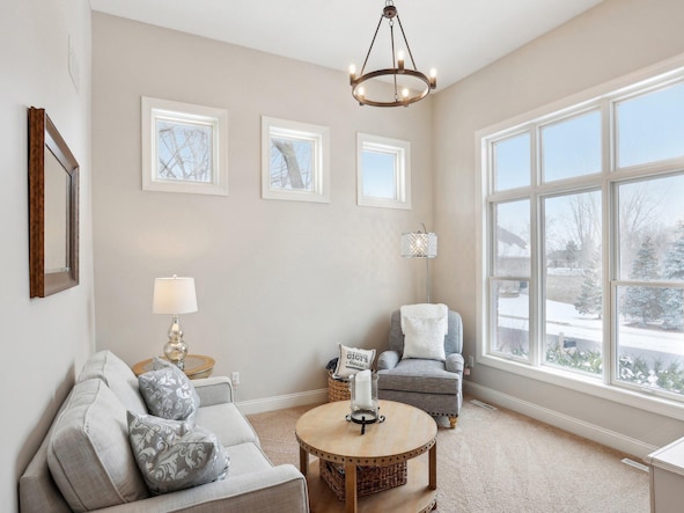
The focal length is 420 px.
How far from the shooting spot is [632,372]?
3089 mm

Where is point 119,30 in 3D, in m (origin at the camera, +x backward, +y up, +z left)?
(-3.49, 1.85, 1.81)

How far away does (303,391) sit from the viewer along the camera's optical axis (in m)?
4.17

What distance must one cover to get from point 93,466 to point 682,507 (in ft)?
7.30

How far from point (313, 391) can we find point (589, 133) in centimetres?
340

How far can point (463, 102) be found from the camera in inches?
179

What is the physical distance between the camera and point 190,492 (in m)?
1.50

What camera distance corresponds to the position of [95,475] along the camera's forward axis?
139 cm

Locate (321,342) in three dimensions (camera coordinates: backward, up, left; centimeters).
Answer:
(-427, -87, 21)

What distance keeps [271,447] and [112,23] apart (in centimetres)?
360

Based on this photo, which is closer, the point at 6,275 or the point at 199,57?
the point at 6,275

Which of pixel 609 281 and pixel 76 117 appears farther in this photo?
pixel 609 281

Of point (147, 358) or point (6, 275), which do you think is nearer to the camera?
point (6, 275)

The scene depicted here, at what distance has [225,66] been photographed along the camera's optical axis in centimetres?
387

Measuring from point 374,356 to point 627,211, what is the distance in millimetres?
2476

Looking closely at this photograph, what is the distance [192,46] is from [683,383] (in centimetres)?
462

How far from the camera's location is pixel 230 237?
3.86 m

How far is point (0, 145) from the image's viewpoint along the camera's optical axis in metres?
1.19

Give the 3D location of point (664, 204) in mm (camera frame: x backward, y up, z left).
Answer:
(-2923, 368, -2286)

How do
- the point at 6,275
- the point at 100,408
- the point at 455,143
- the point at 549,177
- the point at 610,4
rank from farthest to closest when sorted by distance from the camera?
the point at 455,143, the point at 549,177, the point at 610,4, the point at 100,408, the point at 6,275

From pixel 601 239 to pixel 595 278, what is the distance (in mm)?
326

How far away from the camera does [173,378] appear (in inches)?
97.0

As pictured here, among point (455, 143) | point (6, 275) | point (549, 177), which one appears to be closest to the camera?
point (6, 275)
